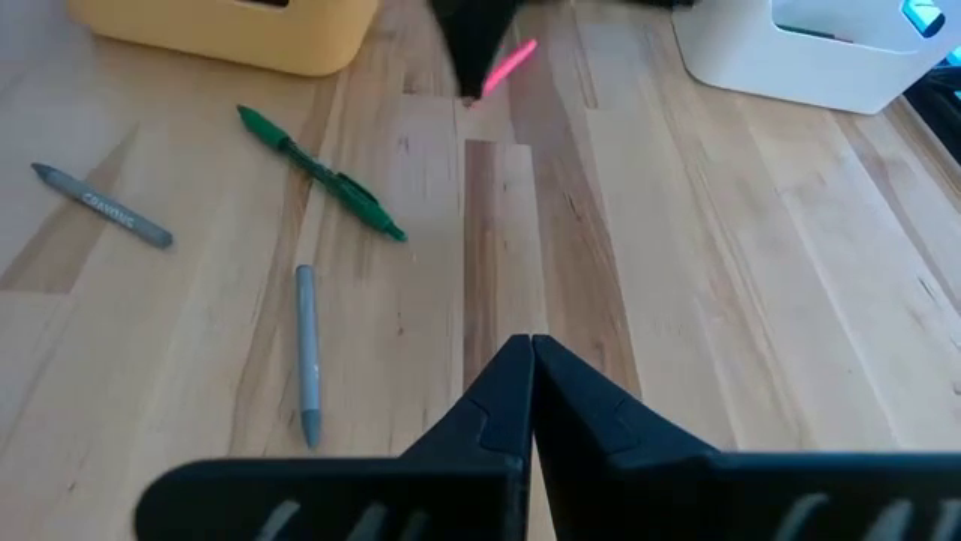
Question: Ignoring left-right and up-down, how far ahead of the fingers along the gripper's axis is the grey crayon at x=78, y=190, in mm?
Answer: 147 mm from the fingertips.

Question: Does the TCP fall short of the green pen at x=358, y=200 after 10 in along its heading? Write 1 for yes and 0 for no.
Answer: 0

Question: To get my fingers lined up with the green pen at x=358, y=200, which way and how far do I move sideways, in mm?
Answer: Estimate: 83 mm to the left.

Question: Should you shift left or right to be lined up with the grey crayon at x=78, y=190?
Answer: Looks like left.

